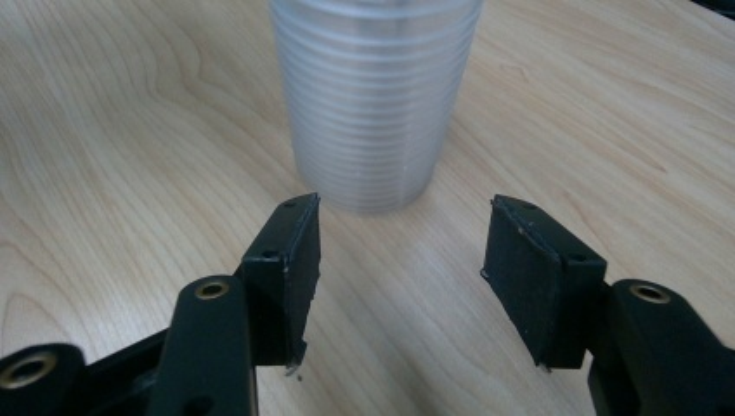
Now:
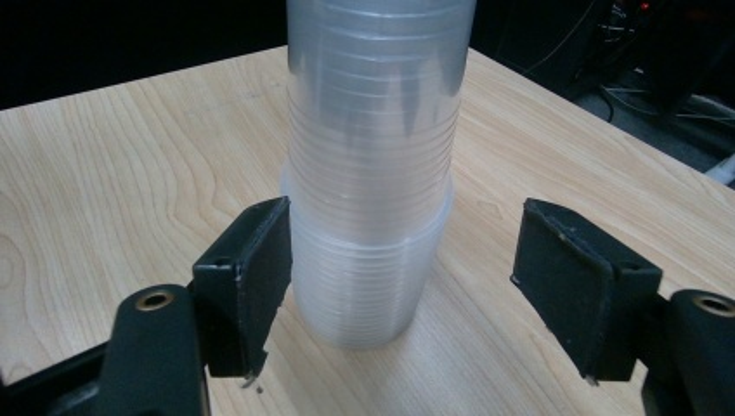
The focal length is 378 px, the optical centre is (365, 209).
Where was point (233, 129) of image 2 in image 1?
[213, 0]
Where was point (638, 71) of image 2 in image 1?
out of view
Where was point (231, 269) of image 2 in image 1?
on the gripper
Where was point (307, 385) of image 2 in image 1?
[325, 250]
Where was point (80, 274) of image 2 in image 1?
[57, 153]
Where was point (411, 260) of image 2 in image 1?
[446, 74]
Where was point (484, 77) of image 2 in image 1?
out of view
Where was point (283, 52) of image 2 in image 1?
out of view
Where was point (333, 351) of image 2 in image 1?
[350, 216]
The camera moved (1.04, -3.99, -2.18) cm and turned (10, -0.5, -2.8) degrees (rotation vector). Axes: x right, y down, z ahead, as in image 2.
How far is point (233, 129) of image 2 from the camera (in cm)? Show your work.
Match in image 1: (213, 0)
Lens distortion: small
With the camera's turn undone = (213, 0) rotated by (-10, 0.5, 2.8) degrees = (236, 73)
Shift in y = 73 − 129 = -56 px
Pixels from centre = 73 − 209 = -136 px
Depth = (focal length × move down − pixels from centre × move ahead) / shift = (378 × (-3.99) − (-136) × (-2.18)) / (-56) = (-1508.22 − 296.48) / (-56) = -1804.7 / (-56) = 32.2 cm
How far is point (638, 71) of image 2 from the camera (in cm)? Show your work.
Match in image 1: out of view, so can't triangulate
Depth ≈ 163.7 cm
